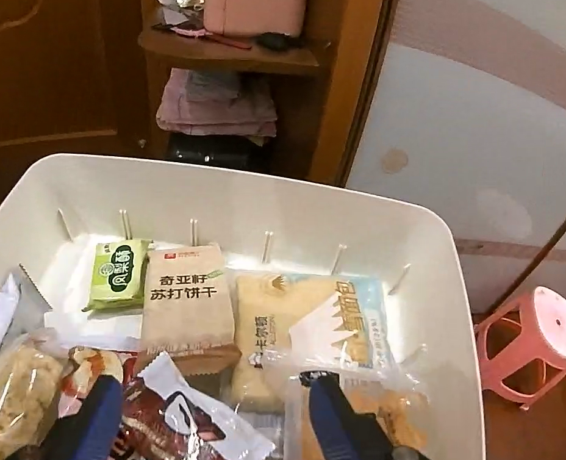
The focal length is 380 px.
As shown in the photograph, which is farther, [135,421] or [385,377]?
[385,377]

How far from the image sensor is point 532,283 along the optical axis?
1.05 m

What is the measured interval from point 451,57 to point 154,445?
0.62 meters

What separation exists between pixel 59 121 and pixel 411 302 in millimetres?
1283

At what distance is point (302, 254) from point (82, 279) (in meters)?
0.18

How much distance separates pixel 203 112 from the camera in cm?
82.8

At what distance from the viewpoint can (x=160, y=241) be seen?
0.30 metres

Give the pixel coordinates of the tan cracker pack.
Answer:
(188, 304)

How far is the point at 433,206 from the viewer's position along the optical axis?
76.1 centimetres

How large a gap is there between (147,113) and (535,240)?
4.158ft

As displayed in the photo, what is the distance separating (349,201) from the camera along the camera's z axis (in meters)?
0.26

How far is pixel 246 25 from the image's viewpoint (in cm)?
58.6

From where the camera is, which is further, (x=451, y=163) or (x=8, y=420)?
(x=451, y=163)

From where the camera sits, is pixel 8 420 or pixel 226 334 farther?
pixel 226 334

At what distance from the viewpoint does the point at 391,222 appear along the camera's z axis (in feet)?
0.89

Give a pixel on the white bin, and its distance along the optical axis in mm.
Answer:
(452,304), 220 mm

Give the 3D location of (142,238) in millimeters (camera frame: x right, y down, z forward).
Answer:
(-117, 5, 298)

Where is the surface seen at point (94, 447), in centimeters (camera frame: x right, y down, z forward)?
(-4.5, 5.3, 7.1)

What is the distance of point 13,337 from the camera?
0.618 ft
